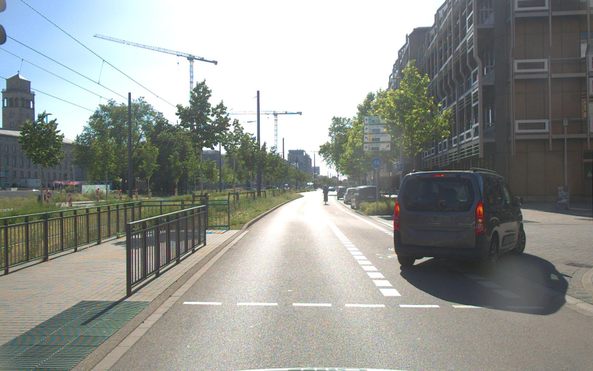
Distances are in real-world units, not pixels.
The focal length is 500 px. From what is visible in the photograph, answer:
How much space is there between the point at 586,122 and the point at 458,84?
11599mm

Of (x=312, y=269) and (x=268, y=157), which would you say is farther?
(x=268, y=157)

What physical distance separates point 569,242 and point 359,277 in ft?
25.4

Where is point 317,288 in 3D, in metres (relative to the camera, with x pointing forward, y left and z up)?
(7.42, -0.25, -1.50)

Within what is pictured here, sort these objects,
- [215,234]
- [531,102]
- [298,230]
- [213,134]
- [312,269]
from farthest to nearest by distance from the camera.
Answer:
[531,102]
[213,134]
[298,230]
[215,234]
[312,269]

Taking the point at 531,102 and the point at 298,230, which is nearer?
the point at 298,230

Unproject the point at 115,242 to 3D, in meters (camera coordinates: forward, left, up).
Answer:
(13.24, 4.92, -1.52)

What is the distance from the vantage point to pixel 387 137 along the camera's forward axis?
32.4 metres

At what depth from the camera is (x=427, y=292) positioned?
728 centimetres

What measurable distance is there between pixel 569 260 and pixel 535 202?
1042 inches

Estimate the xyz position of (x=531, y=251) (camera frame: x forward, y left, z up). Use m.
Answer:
(11.62, -5.36, -1.53)

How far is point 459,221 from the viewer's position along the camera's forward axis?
28.1 feet

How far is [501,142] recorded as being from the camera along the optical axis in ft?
119

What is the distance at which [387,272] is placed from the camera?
8.77 metres

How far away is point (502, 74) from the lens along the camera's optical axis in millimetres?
36159

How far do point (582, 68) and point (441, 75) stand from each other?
638 inches

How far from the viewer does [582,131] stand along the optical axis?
35.4 metres

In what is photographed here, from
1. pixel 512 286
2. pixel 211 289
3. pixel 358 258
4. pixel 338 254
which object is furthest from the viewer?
pixel 338 254

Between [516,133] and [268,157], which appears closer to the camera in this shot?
[516,133]

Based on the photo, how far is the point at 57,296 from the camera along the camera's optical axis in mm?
6683

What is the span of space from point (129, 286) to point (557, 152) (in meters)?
35.1

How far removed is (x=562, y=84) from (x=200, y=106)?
2790 cm

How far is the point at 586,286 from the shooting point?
25.1 ft
